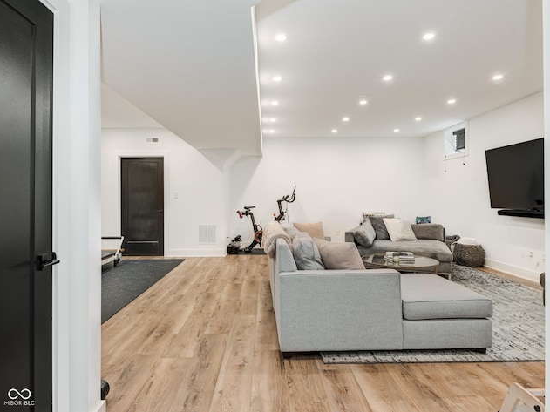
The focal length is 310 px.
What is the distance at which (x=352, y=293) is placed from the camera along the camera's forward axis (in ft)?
7.49

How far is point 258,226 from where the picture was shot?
24.5ft

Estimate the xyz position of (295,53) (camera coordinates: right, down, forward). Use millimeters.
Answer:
(206, -1566, 3209)

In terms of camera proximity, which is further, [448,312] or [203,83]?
[203,83]

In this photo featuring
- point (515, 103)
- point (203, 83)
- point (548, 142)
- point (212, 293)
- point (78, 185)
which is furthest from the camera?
point (515, 103)

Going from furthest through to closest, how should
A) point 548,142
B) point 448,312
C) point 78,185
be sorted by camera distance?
point 448,312 → point 78,185 → point 548,142

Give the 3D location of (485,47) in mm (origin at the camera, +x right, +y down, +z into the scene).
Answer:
(2121, -1601, 3151)

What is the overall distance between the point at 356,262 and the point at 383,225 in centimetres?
348

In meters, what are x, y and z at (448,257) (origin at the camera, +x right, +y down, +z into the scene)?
(2.58, 0.77, 4.65)

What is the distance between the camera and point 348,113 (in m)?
5.52

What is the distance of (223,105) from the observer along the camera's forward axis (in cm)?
356

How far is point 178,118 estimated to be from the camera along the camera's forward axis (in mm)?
4119

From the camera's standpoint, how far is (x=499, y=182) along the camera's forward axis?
4.96m

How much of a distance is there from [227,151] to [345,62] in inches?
146

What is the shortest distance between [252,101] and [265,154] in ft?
13.7

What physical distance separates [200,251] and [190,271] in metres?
1.44

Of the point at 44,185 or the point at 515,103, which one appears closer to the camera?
the point at 44,185

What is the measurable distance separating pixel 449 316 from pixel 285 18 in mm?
2669

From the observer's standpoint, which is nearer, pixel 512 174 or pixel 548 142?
pixel 548 142

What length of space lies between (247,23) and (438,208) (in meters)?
6.50

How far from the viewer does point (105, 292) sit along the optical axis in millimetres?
4042

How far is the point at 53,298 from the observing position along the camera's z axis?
56.2 inches

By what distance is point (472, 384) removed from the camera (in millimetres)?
1957
